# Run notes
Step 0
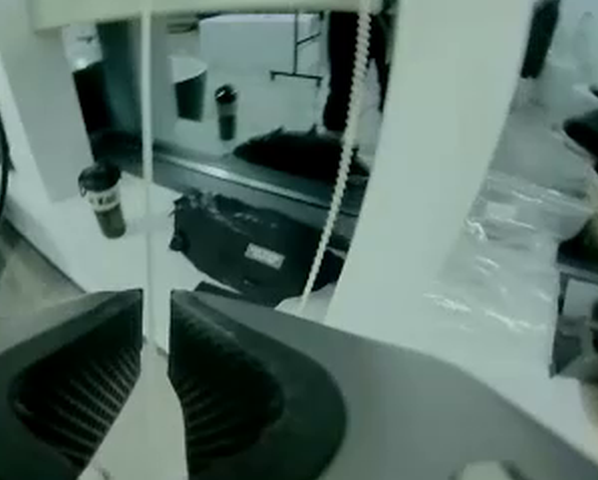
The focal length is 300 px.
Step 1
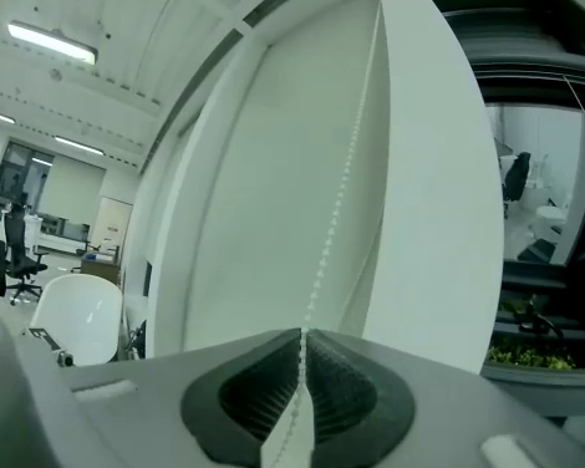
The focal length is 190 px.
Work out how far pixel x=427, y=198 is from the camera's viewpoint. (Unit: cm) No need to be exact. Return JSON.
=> {"answer_cm": 11}
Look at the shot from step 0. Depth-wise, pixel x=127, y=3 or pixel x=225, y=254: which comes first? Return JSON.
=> {"answer": "pixel x=127, y=3"}
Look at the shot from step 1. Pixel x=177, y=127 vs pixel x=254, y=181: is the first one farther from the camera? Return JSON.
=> {"answer": true}
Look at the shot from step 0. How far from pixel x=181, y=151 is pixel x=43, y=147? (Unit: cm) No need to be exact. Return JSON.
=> {"answer_cm": 41}
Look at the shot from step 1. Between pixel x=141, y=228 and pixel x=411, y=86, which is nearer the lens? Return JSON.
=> {"answer": "pixel x=411, y=86"}
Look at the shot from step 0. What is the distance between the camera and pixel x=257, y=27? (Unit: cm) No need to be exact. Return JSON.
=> {"answer_cm": 255}
